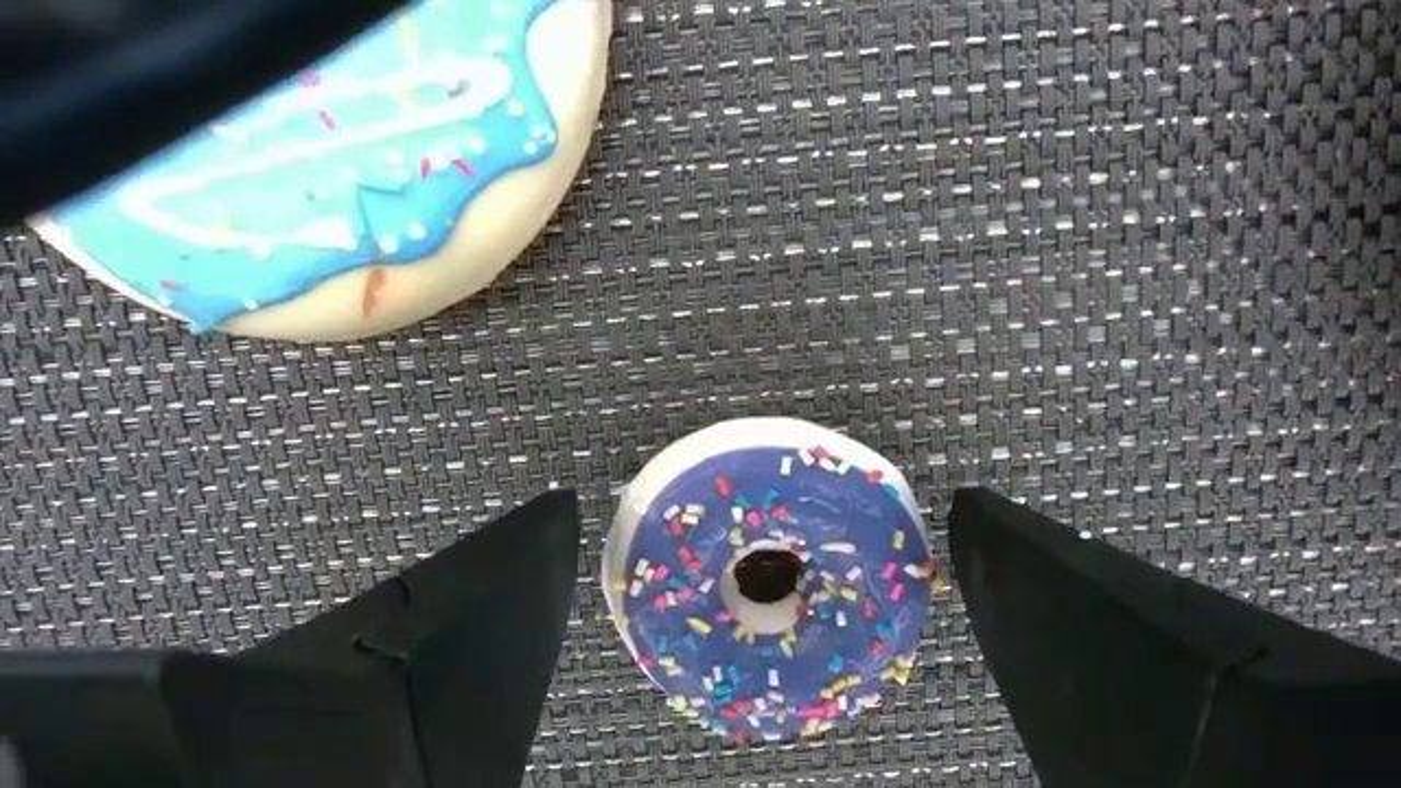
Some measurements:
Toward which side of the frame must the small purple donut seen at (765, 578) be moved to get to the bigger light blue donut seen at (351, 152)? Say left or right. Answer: left
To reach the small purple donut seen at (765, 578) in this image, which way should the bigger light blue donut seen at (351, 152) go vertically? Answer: down
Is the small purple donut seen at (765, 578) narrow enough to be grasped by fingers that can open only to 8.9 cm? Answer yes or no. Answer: yes
